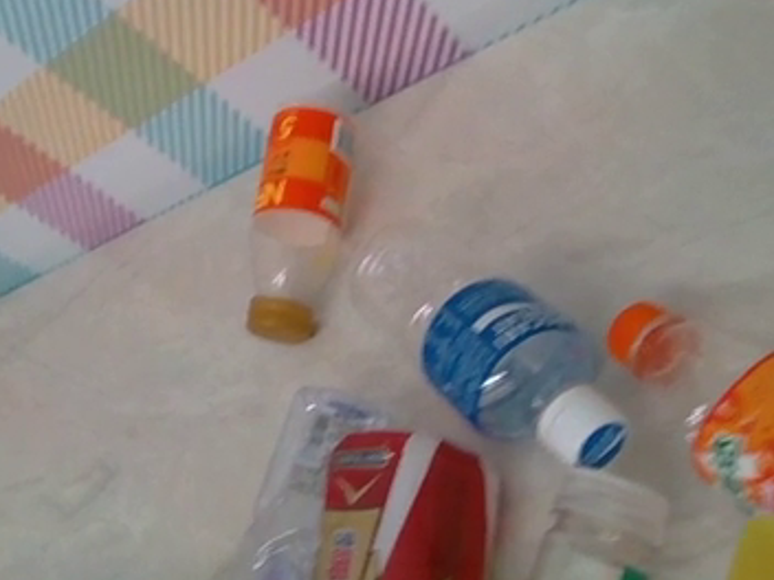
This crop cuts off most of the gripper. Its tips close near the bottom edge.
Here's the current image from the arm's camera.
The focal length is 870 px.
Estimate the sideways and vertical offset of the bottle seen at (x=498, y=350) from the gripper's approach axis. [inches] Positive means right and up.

(3.5, -5.1)

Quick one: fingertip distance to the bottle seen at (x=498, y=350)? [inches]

11.3

